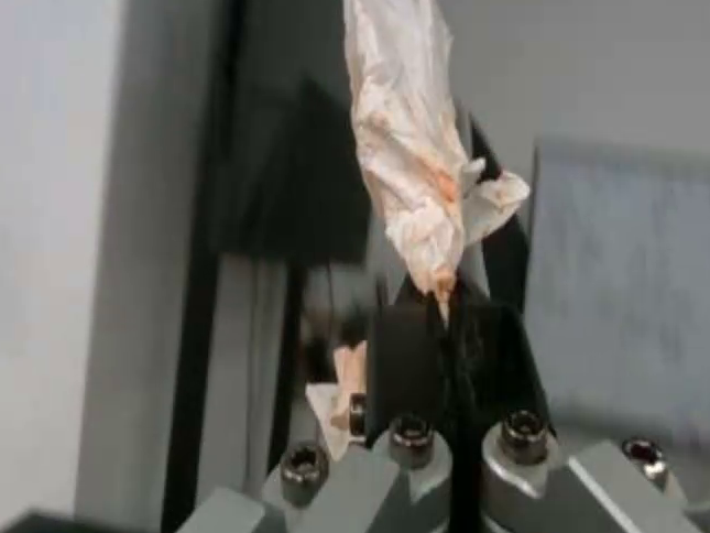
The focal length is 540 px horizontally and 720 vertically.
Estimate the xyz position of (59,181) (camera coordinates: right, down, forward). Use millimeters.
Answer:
(-423, -91, 795)

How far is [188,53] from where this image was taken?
0.903 meters

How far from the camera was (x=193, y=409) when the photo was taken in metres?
0.881

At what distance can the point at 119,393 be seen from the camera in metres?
0.862

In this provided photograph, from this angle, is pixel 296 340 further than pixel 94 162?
Yes

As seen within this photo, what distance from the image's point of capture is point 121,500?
2.957 feet

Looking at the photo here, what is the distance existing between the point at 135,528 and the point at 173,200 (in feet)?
1.430

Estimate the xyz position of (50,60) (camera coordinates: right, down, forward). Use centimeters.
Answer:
(-43.6, -22.1, 79.7)

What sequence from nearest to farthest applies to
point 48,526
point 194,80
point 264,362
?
point 48,526 → point 194,80 → point 264,362

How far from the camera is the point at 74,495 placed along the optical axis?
31.46 inches

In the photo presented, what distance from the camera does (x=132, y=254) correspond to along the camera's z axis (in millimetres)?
849

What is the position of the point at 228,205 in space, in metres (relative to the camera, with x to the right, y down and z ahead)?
(-0.174, -0.063, 0.755)

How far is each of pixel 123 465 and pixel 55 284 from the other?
254 millimetres

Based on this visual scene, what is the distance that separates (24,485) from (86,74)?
0.462m

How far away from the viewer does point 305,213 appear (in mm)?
996

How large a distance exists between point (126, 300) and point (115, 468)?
0.695 ft

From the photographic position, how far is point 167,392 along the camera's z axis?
3.221ft

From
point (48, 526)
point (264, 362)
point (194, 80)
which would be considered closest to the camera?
point (48, 526)

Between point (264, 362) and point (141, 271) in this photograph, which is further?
point (264, 362)

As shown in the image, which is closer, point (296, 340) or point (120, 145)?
point (120, 145)

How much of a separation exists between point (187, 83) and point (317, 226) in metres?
0.308

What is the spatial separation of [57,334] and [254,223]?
1.021ft

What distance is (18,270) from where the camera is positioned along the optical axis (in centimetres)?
81.0
